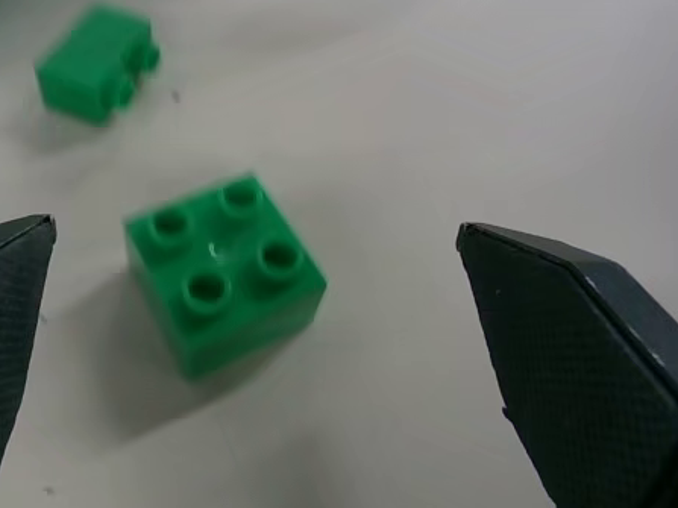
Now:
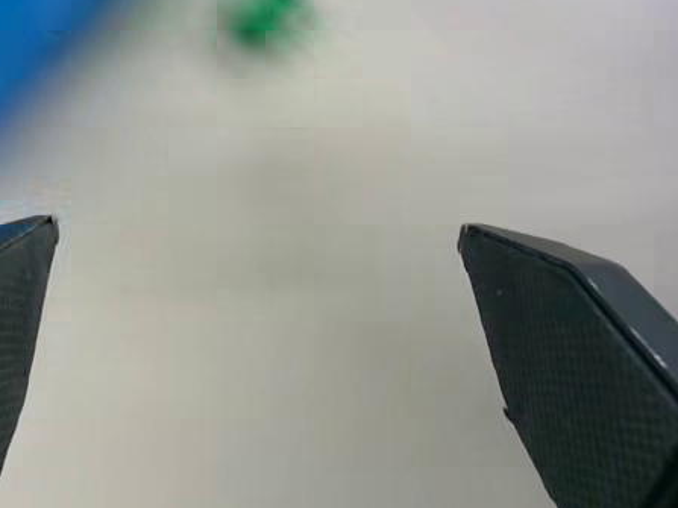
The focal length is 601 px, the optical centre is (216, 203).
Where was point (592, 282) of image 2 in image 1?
on the gripper
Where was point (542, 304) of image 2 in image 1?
on the gripper
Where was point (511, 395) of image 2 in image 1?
on the gripper
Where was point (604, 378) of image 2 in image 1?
on the gripper
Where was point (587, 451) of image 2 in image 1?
on the gripper
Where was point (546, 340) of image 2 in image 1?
on the gripper
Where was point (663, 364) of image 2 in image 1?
on the gripper
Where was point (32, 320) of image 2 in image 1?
on the gripper
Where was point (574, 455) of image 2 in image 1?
on the gripper
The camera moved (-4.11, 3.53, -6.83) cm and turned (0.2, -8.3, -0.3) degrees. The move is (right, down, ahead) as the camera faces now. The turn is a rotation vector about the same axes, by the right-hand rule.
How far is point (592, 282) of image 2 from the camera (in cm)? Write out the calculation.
Match in image 1: it moves with the camera, so can't triangulate
Estimated depth ≈ 7.0 cm
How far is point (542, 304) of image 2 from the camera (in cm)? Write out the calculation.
Match in image 1: it moves with the camera, so can't triangulate
Estimated depth ≈ 7.7 cm
